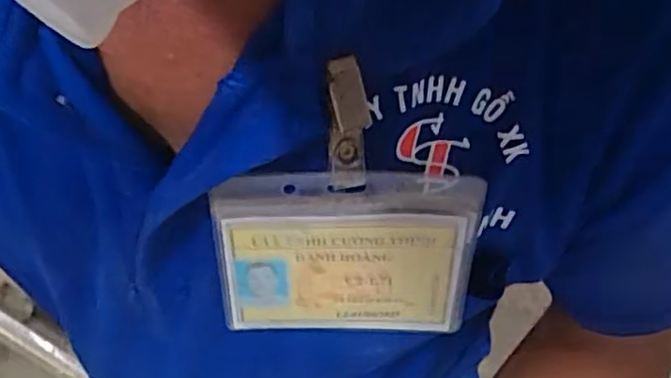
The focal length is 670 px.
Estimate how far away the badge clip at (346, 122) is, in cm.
22.1
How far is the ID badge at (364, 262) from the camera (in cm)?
26.0
